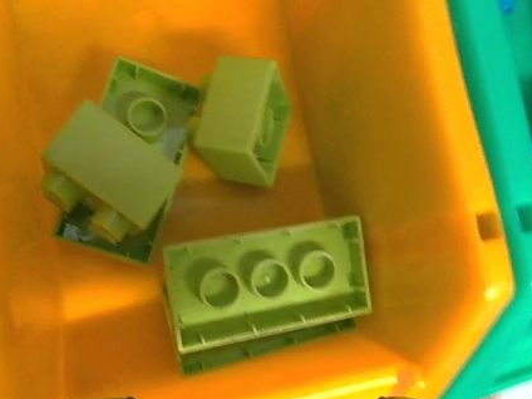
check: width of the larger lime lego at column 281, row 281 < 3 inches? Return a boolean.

true

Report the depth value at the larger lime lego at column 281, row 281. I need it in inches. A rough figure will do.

about 6 inches

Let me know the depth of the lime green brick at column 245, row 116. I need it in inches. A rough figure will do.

about 6 inches

